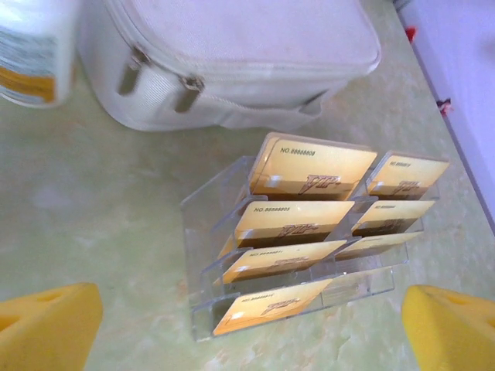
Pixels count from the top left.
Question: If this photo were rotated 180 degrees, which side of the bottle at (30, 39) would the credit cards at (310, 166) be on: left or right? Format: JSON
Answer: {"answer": "left"}

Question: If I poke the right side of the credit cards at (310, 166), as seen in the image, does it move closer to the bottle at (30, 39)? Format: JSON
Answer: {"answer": "yes"}

